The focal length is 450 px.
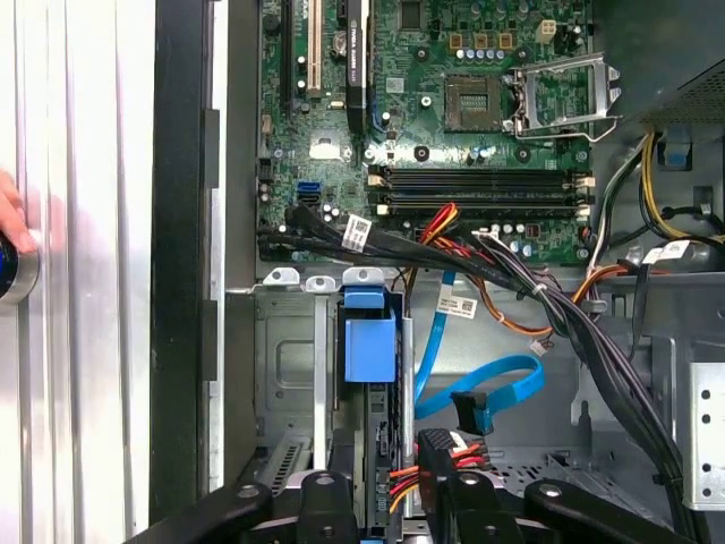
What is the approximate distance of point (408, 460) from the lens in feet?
0.640

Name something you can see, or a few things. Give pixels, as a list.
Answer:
- red wires [467,455]

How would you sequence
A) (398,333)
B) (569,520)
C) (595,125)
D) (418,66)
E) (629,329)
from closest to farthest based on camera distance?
(569,520) < (398,333) < (629,329) < (595,125) < (418,66)

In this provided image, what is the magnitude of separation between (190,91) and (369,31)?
0.138 meters

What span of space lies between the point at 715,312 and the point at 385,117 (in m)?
0.228

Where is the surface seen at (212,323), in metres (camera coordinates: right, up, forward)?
(-0.058, -0.018, 0.177)

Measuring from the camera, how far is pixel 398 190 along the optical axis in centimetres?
32.4

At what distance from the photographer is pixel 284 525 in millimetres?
101

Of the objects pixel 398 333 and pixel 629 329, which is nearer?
pixel 398 333

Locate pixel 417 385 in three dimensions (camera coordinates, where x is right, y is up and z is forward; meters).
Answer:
(0.035, -0.067, 0.276)

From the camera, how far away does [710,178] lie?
0.339 m

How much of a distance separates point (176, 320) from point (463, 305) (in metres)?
0.179

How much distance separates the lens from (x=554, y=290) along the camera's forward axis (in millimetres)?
271

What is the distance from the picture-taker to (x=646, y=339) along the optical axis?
32.8 cm

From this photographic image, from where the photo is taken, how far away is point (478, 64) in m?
0.332

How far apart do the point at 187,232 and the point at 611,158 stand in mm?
315

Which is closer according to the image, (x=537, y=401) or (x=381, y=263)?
(x=381, y=263)

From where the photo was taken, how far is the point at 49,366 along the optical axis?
0.349 m
